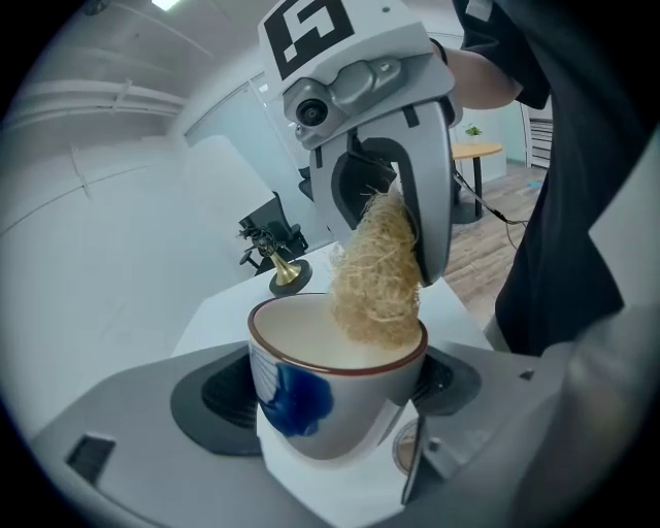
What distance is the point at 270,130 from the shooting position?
4.600 ft

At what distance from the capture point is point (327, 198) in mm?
104

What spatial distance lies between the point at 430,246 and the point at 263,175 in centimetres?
214.6

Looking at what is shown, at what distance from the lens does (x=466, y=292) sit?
91.9 cm

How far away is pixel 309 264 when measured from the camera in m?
0.459

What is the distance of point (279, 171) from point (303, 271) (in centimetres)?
180.6

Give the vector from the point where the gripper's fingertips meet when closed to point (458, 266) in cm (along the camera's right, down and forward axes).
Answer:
(106.1, -2.1, 99.8)

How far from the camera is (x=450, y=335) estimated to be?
0.653 ft

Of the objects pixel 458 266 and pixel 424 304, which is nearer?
pixel 424 304

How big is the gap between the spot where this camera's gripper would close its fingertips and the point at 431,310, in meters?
0.219

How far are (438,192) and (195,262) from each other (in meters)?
2.046

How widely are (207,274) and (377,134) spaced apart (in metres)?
2.057

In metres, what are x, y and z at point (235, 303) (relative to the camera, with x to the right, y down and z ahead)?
(-0.333, 0.142, 0.480)

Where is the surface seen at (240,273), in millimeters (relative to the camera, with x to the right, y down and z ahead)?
(-1285, 156, 2009)

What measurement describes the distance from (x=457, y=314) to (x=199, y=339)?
28.00 inches

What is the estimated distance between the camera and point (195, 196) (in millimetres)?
228

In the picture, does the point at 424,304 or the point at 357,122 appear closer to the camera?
the point at 357,122

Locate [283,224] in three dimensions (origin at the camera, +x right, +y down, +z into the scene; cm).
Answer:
(-52.5, -41.3, 160.2)

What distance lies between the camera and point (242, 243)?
2.205 m

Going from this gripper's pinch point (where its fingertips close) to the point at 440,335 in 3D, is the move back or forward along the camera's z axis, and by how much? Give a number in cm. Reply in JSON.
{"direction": "forward", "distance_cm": 9.6}

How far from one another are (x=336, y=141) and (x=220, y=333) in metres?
0.539

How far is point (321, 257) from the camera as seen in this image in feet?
1.537

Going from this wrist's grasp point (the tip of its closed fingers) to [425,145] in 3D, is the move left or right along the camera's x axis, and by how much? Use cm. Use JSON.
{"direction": "right", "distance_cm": 3.5}

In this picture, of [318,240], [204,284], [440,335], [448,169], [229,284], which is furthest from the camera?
[318,240]

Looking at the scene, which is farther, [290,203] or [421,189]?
[290,203]

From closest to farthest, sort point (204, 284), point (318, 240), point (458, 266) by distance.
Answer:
point (458, 266) → point (204, 284) → point (318, 240)

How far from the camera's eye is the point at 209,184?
219 millimetres
